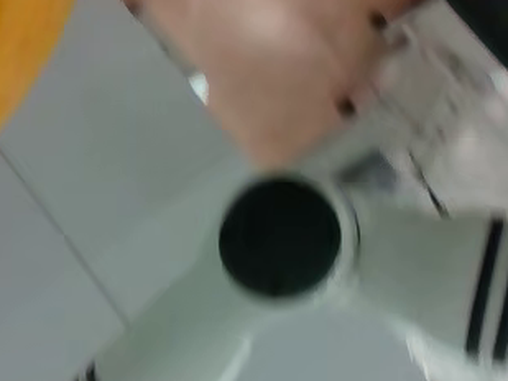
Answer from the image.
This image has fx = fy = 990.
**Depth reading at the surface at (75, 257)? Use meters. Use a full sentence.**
From the look of it, the surface at (75, 257) is 1.35m from the camera.

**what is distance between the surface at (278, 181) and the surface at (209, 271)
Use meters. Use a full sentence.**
A string stretched from the surface at (278, 181) to the surface at (209, 271) would measure 0.05m.

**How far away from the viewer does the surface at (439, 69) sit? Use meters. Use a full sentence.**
The distance from the camera to the surface at (439, 69) is 2.31m.

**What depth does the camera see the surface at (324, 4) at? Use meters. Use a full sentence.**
The surface at (324, 4) appears at a camera distance of 2.34m.

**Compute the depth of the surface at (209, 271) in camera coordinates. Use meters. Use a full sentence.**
The distance between the lens and the surface at (209, 271) is 0.46m.

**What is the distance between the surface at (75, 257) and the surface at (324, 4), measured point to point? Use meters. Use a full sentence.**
The surface at (75, 257) and the surface at (324, 4) are 1.19m apart.

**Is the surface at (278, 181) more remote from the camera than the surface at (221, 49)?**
No

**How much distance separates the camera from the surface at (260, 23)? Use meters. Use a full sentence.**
From the viewpoint of this photo, the surface at (260, 23) is 2.24m away.

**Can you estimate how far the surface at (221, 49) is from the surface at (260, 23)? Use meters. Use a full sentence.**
Going straight from the surface at (260, 23) to the surface at (221, 49) covers 0.11m.

